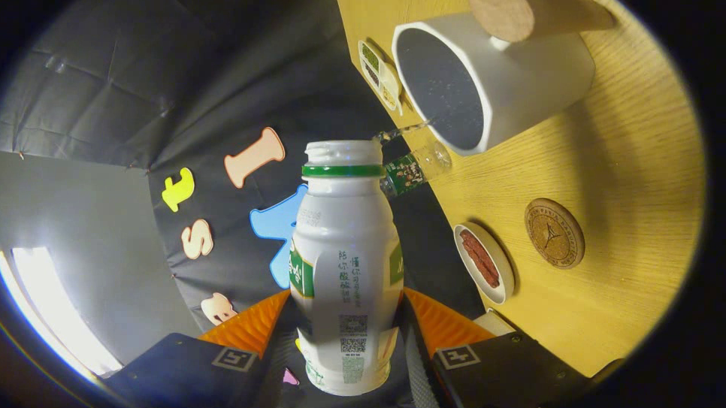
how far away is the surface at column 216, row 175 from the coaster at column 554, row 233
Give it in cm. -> 109 cm
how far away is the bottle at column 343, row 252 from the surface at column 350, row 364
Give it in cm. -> 8 cm
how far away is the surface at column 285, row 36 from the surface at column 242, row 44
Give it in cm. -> 18 cm
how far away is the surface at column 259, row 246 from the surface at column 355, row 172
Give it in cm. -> 87 cm
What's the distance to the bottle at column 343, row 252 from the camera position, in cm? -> 10 cm
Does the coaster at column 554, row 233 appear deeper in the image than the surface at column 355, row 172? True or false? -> true
